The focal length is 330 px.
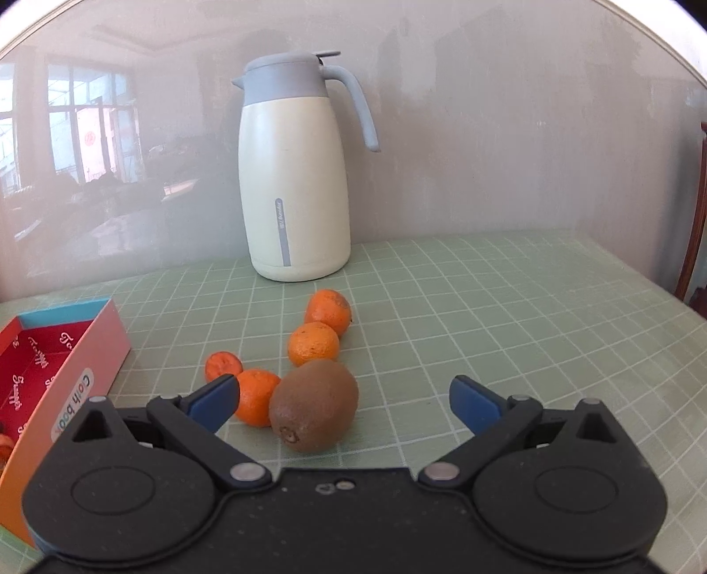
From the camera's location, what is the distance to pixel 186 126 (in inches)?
15.23

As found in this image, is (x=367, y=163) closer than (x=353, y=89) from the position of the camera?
No

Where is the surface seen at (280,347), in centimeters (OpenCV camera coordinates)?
(-5.6, 4.1, 27.8)

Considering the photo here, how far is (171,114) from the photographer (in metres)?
0.373

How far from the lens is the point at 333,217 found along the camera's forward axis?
36.4cm

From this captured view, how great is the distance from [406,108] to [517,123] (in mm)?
197

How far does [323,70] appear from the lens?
0.295 m

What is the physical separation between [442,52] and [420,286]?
36.0 centimetres

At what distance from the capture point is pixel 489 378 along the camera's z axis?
8.97 inches

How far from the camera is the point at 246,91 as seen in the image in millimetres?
302

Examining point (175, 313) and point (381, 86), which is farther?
point (381, 86)

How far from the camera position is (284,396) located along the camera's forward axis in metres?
0.171

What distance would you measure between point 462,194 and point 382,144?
6.00 inches

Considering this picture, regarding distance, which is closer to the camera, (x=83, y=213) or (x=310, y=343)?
(x=310, y=343)

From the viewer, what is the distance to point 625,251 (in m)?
0.571

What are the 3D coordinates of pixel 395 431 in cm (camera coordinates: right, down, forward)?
(3.1, 8.3, 19.6)

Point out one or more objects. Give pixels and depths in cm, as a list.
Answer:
- smaller reddish-orange fruit [223, 364]: 23.1 cm
- grey lid [286, 79]: 28.3 cm
- brown kiwi [314, 406]: 16.7 cm
- red-lined box [110, 340]: 24.3 cm

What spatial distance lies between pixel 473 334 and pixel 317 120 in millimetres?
266
